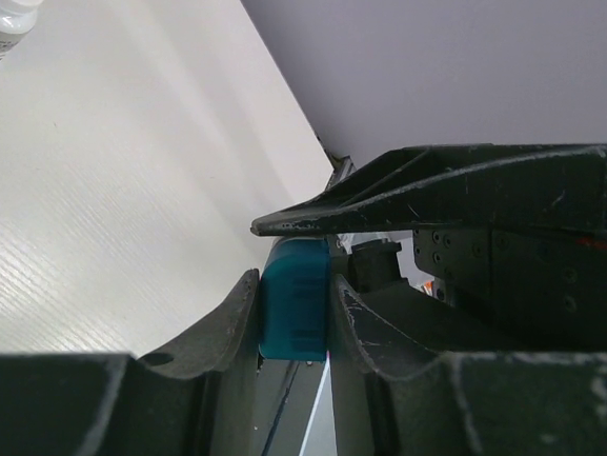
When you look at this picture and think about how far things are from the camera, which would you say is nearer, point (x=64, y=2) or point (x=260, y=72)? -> Point (x=64, y=2).
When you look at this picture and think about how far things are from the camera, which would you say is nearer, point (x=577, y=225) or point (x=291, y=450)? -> Point (x=577, y=225).
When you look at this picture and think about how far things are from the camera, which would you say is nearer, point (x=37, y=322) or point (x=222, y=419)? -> Point (x=222, y=419).
